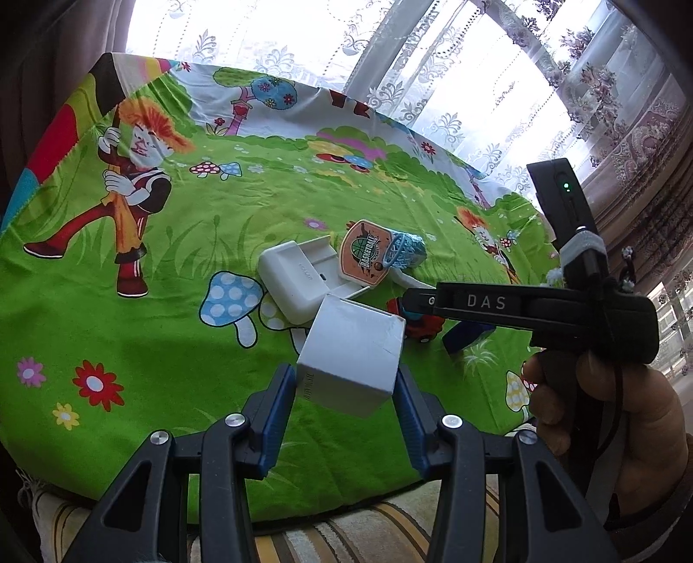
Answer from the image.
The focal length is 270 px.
* **the spot at pixel <302, 238> distance to camera:** 10 in
* **dist the spot at pixel <540, 178> to the spot at pixel <490, 298>:** 3 in
* **the spot at pixel <254, 168> depth estimate:** 11 in
